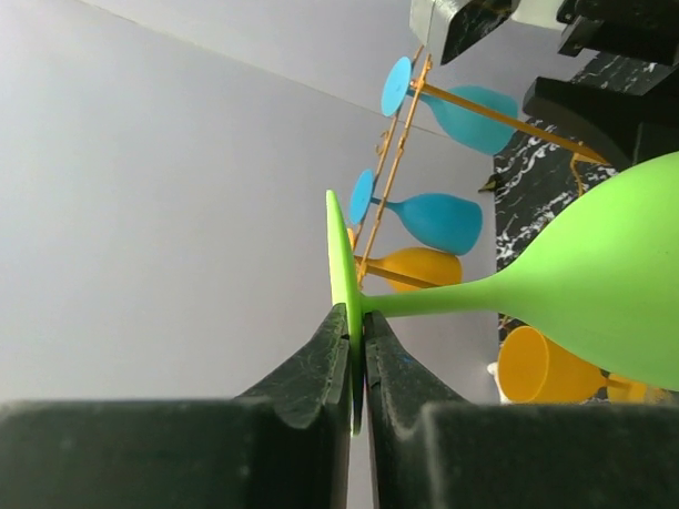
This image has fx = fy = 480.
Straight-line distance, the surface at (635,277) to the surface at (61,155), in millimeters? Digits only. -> 769
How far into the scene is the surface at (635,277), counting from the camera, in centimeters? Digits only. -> 13.2
